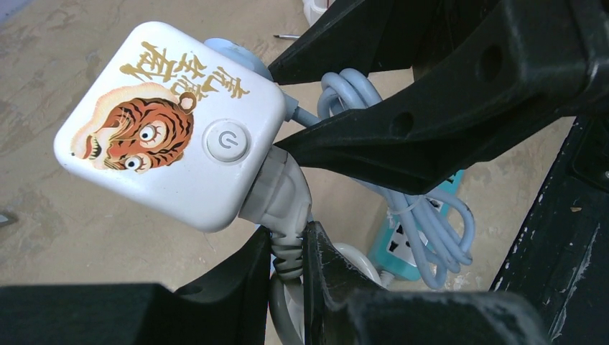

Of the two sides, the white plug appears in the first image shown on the left.
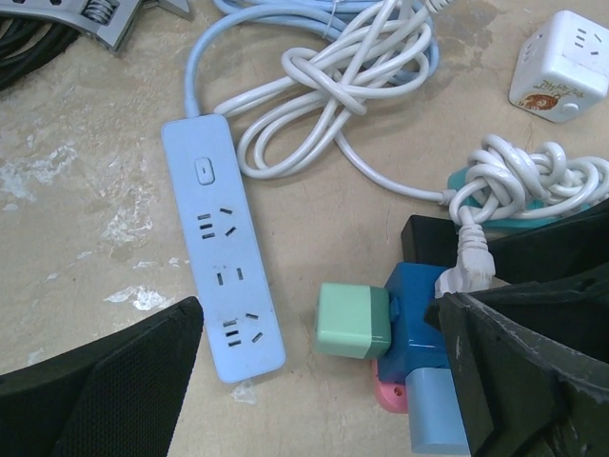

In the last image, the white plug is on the right.
